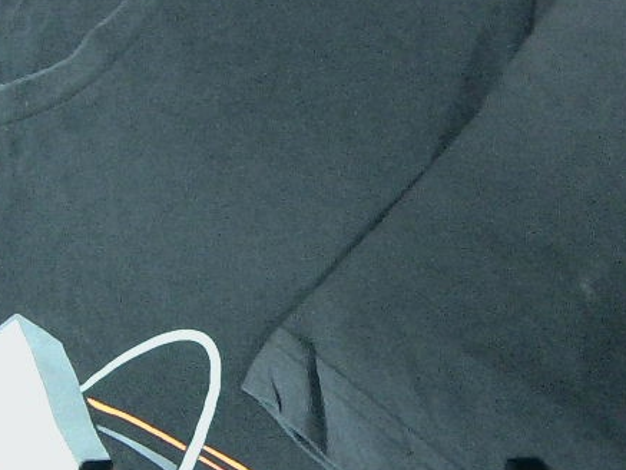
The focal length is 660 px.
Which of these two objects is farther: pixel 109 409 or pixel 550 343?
pixel 109 409

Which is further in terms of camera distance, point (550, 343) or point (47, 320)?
point (47, 320)

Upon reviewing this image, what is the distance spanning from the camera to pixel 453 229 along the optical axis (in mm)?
218

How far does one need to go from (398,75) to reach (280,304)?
9.0 centimetres

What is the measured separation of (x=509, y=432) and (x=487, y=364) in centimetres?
2.0

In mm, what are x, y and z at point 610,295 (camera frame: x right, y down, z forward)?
(87, 18, 203)

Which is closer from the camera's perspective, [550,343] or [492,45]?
[550,343]

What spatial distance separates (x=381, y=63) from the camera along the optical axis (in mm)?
237

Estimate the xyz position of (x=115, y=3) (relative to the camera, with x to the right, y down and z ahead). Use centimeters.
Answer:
(-7.7, -9.1, 25.4)

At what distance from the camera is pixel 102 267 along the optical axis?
23.9 centimetres

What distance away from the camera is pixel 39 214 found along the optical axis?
0.809 feet

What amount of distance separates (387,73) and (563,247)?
83 millimetres

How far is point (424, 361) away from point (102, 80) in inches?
6.18

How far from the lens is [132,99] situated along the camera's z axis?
0.812 ft

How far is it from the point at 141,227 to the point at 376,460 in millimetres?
115

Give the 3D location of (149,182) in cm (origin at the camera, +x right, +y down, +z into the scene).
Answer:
(-6.1, -1.9, 24.2)

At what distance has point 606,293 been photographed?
8.02 inches

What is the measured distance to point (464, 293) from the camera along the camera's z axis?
0.699 ft

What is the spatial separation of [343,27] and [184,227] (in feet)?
0.303

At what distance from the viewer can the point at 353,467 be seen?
21.4 cm

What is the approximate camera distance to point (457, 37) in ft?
0.768
